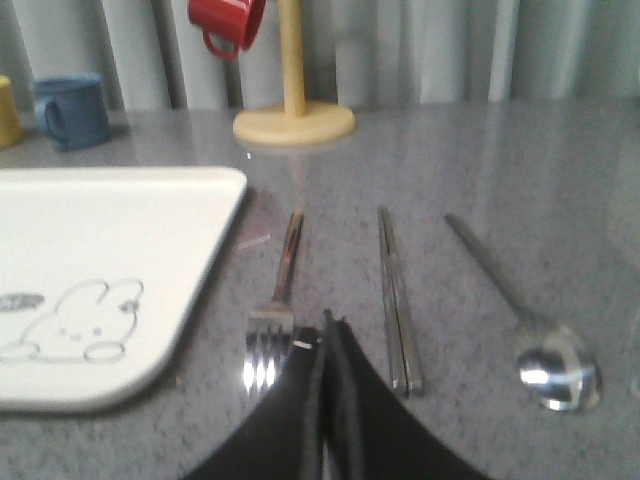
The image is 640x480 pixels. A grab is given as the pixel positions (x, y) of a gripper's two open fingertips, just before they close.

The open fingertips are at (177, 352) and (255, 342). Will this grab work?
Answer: No

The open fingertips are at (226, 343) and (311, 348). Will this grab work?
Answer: Yes

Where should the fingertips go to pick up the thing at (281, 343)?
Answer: [[226, 343], [313, 344]]

